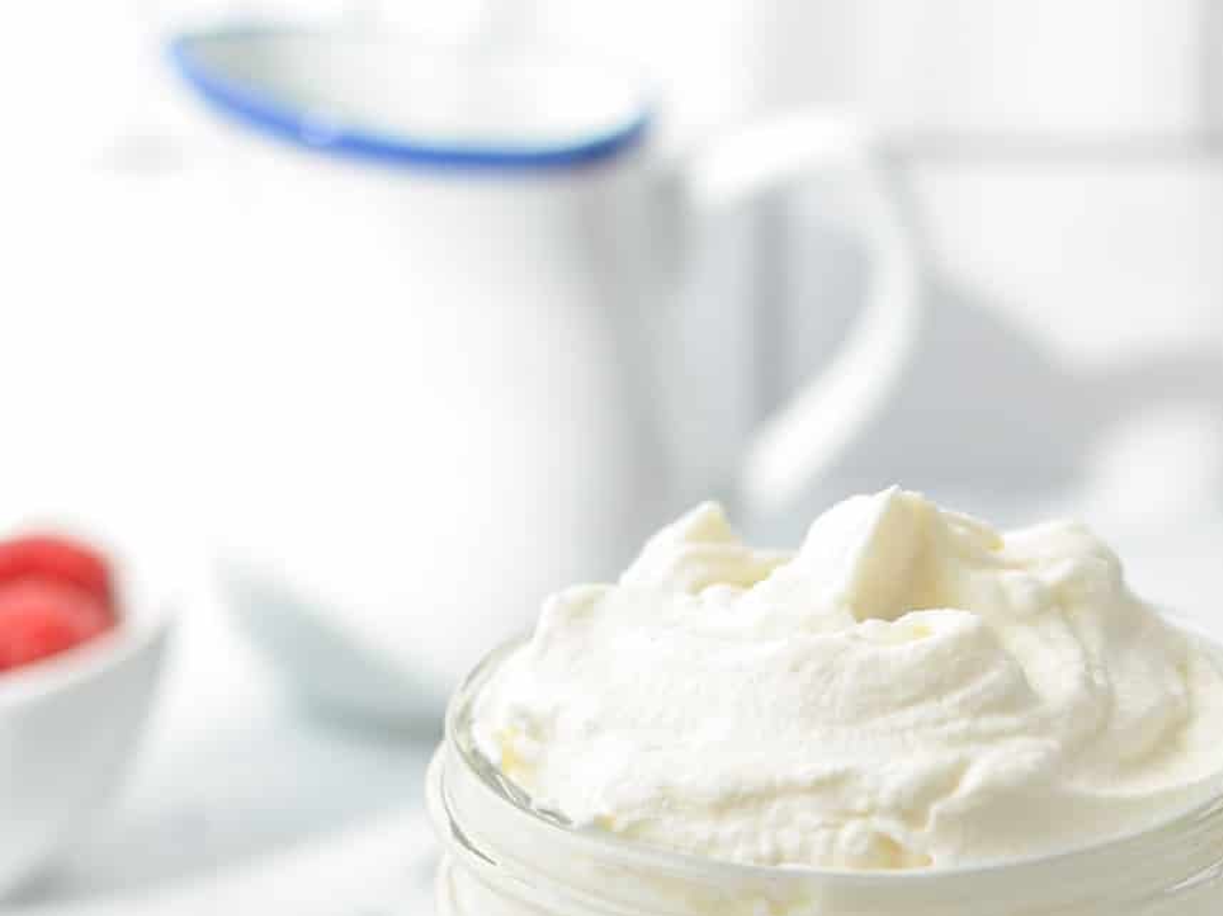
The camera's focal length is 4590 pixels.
> Before I do anything, I need to know how wide the white pitcher @ 478,340 is. Use mm.
105
> Which is nearer to the camera, would you say: the white pitcher @ 478,340 or the jar rim @ 892,892?
jar rim
> Guess how far the whipped cream @ 866,696 is from the lens. Use mm.
391
